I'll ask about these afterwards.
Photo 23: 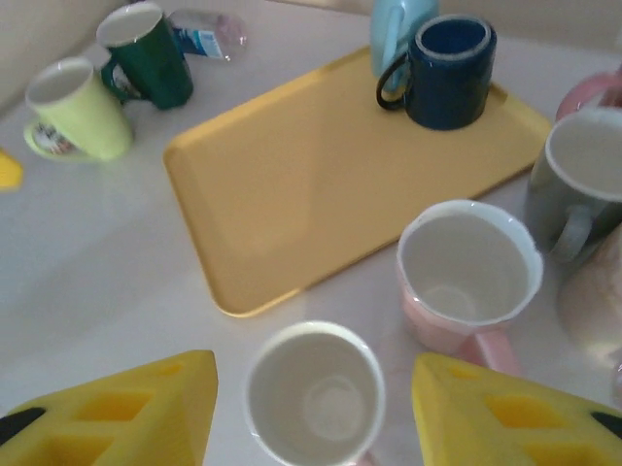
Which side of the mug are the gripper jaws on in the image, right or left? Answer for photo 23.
Left
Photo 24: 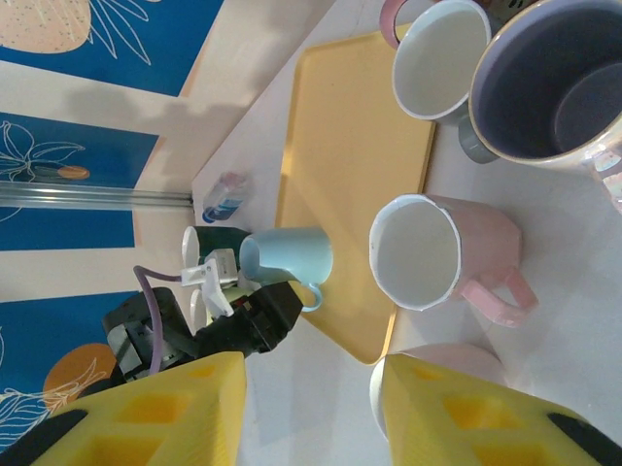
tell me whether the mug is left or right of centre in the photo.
Right
